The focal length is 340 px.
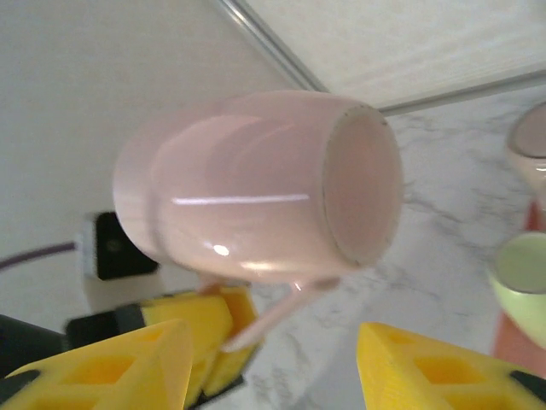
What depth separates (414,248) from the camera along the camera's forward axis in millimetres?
485

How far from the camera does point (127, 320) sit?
15.6cm

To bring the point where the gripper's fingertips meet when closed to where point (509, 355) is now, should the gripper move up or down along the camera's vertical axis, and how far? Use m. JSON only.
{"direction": "down", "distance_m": 0.109}

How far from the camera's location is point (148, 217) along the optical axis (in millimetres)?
128

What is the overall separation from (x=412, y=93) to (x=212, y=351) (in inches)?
27.44

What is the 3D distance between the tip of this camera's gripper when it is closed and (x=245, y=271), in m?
0.024

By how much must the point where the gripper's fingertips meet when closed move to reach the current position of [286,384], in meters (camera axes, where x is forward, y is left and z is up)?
(0.426, -0.020, -0.239)

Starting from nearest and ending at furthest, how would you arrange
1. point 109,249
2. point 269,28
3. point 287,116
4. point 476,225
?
point 287,116 → point 109,249 → point 476,225 → point 269,28

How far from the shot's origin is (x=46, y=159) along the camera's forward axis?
580mm

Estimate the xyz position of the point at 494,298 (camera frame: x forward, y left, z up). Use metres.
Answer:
(0.369, -0.246, -0.101)

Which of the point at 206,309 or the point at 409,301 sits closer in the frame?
the point at 206,309

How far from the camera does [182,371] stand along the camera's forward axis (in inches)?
3.39

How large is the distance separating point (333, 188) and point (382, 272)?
45.4 cm

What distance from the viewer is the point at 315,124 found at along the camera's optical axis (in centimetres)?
8.9

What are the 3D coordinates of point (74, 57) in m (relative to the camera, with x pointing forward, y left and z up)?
(0.591, 0.352, 0.267)

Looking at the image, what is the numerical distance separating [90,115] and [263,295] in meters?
0.479

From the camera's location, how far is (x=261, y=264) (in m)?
0.102

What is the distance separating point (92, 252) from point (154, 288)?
0.138 ft

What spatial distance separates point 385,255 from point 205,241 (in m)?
0.457

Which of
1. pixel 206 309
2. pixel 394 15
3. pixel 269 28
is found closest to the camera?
pixel 206 309

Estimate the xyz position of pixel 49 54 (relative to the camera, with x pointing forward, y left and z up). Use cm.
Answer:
(57.0, 38.2, 26.3)

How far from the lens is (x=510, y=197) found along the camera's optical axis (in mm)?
420

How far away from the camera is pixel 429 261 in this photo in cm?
45.4

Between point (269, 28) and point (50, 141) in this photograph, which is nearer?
point (50, 141)

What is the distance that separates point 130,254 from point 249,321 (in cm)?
9.6

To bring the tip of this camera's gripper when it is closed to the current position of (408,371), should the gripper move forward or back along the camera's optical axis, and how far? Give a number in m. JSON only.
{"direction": "back", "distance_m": 0.030}

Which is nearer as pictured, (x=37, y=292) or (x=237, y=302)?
(x=237, y=302)
